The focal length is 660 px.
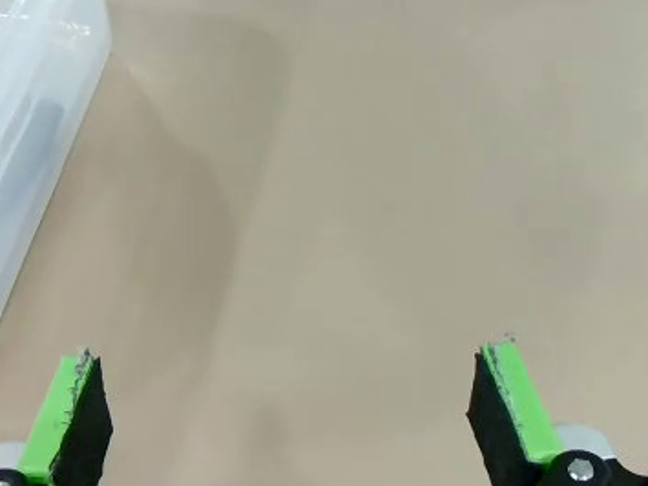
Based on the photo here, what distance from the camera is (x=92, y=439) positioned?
0.402 feet

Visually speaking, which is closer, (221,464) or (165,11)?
(221,464)

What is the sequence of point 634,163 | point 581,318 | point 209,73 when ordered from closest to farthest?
1. point 581,318
2. point 634,163
3. point 209,73

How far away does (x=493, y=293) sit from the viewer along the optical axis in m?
0.318

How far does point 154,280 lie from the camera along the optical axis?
0.322 m

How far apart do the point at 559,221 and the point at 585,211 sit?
0.017 metres

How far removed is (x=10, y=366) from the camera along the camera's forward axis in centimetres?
30.4

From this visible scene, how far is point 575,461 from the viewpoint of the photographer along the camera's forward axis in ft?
0.327

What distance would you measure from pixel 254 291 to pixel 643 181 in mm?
221

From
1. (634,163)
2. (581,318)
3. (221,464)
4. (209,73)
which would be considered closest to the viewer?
(221,464)

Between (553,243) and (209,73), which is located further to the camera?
(209,73)

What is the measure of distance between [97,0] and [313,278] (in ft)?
0.619

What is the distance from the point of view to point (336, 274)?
323mm

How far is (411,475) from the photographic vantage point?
28.5cm

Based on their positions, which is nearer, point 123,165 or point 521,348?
point 521,348

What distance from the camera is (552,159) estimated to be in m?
0.346

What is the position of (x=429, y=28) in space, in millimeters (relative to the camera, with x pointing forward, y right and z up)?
(383, 65, 129)

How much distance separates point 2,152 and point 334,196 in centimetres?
16.5

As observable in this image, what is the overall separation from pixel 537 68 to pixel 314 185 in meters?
0.154

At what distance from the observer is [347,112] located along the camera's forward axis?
0.360m

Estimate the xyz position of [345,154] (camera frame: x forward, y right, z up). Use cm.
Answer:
(34.9, 1.2, 4.7)

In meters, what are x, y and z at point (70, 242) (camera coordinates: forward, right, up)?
(0.331, -0.133, -0.001)

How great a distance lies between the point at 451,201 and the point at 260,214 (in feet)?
0.325
